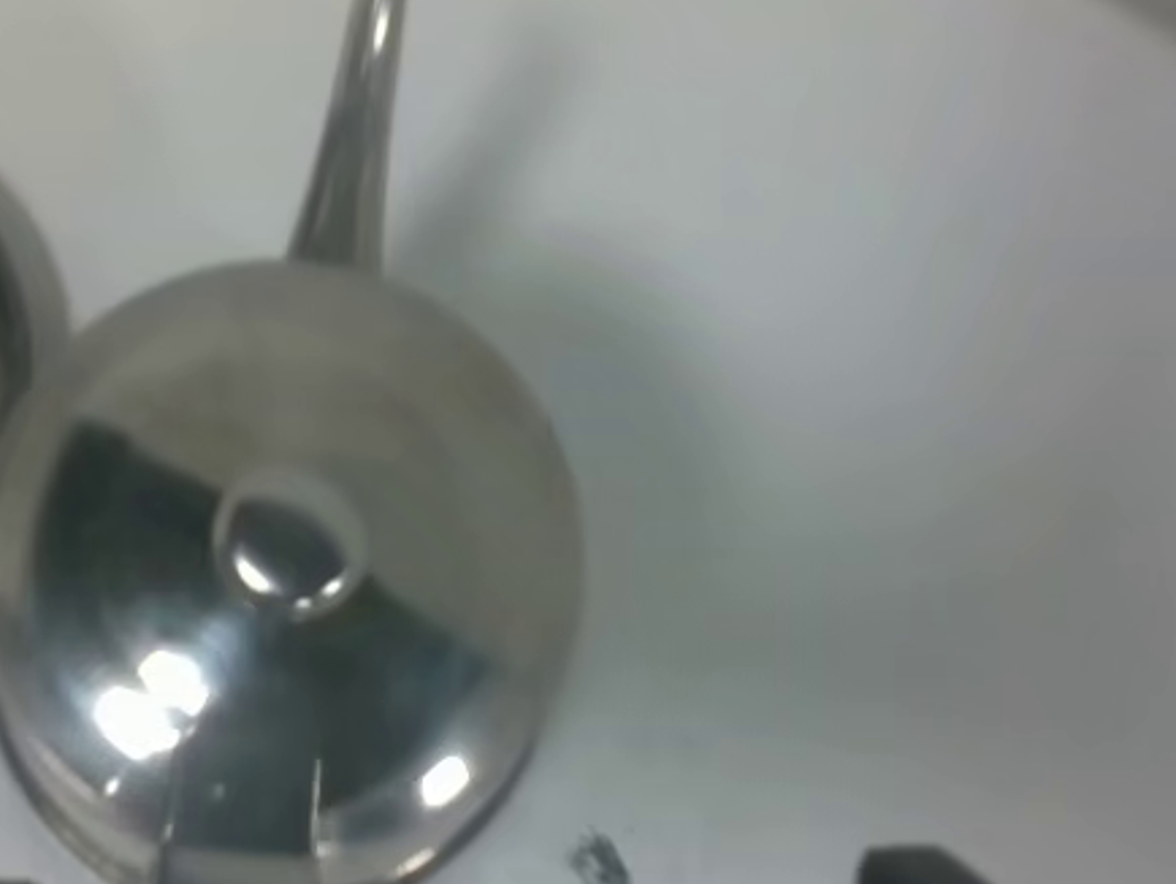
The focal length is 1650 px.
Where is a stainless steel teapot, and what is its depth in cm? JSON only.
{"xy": [275, 546], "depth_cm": 17.8}
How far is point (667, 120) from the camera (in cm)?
30.2
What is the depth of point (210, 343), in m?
0.189
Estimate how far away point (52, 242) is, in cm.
29.2
